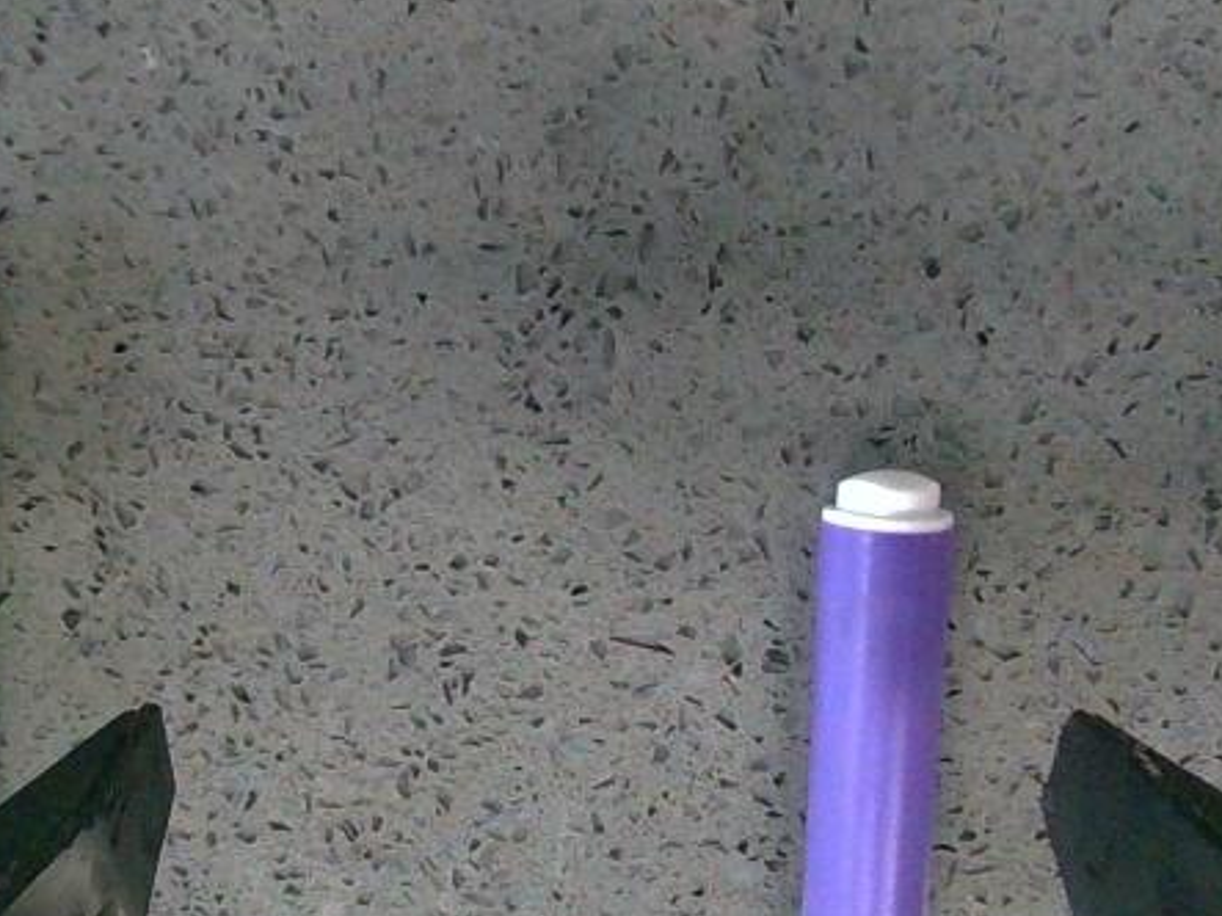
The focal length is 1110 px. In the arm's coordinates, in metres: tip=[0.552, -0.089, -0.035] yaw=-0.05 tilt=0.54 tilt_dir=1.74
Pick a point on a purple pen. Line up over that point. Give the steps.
Purple pen: at (889, 528)
Spot straight below the gripper: (603, 691)
Offset right in the image ≈ 0.032 m
Offset up in the image ≈ 0.022 m
Image right, in the arm's axes = (cos(yaw), sin(yaw)) = (cos(-0.05), sin(-0.05)) = (0.999, -0.050)
Image up, in the arm's axes = (-sin(yaw), cos(yaw)) = (0.050, 0.999)
Move = offset right · image right + offset up · image up = 0.032 · (0.999, -0.050) + 0.022 · (0.050, 0.999) = (0.033, 0.020) m
New position = tip + move = (0.552, -0.089) + (0.033, 0.020) = (0.585, -0.069) m
Distance to move = √(0.033² + 0.020²) = 0.039 m
Lined up to begin with (within 0.02 m)? 0.039 ≥ 0.02, so no
